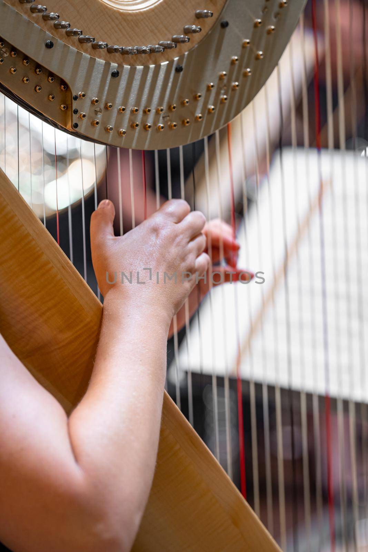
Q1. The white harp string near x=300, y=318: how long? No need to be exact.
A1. 43 cm

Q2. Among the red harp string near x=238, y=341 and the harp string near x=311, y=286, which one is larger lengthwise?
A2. the harp string

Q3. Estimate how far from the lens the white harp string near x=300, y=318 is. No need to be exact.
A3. 80 cm

